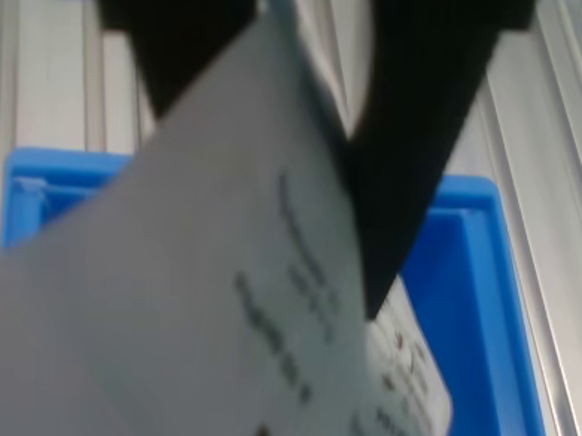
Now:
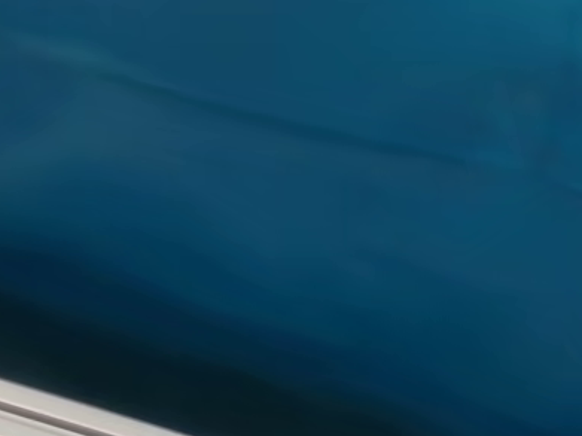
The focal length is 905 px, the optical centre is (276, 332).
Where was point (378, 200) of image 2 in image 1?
out of view
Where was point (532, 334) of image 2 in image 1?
out of view
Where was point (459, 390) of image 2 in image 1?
out of view
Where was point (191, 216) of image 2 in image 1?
out of view
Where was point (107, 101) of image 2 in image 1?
out of view
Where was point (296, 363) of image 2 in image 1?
out of view
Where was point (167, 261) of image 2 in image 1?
out of view
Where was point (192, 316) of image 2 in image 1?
out of view
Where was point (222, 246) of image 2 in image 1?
out of view
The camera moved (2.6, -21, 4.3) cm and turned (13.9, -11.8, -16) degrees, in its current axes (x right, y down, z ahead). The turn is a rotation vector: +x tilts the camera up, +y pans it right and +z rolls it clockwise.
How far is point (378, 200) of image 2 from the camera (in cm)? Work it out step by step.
Same point in image 1: out of view, so can't triangulate
Depth ≈ 46.2 cm
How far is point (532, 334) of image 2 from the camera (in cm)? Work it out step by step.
Same point in image 1: out of view, so can't triangulate
Depth ≈ 50.1 cm
